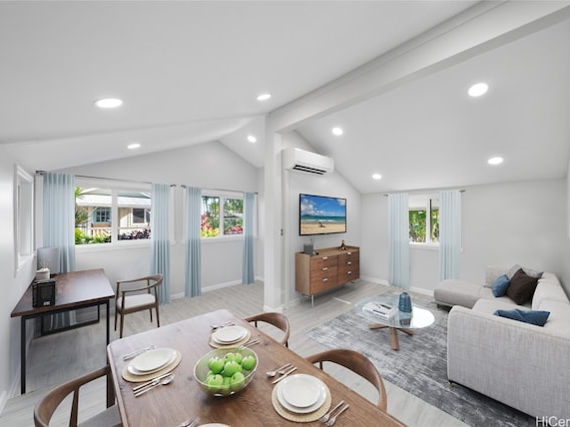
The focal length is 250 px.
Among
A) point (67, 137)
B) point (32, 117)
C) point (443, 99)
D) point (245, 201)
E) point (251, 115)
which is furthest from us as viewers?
point (245, 201)

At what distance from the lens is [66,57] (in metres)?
1.14

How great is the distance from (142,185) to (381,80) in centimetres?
380

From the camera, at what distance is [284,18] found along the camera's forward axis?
4.74 feet

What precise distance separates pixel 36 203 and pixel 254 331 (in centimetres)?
347

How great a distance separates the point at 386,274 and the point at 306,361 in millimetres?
4291

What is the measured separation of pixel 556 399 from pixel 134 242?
16.4 feet

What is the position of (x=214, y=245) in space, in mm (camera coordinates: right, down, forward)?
(-1381, 645, 4980)

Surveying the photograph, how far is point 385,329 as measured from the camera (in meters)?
3.09

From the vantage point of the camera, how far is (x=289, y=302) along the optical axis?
3946 mm

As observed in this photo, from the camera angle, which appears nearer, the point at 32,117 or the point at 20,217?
the point at 32,117

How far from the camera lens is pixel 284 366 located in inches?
49.6

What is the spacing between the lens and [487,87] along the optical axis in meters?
2.37

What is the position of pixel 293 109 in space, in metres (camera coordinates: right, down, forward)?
(0.13, -1.34, 3.19)

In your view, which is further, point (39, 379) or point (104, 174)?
point (104, 174)

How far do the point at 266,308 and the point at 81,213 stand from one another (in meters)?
3.05

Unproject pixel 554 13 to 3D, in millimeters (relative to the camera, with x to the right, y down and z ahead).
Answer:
(1555, -1152, 1334)

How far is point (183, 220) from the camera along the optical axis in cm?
456

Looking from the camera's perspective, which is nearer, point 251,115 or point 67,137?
point 67,137

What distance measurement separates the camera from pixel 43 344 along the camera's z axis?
9.74 ft

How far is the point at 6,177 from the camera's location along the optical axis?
2141mm

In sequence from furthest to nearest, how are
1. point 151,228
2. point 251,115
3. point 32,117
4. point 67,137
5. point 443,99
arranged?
1. point 151,228
2. point 251,115
3. point 443,99
4. point 67,137
5. point 32,117

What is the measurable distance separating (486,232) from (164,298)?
17.7 ft
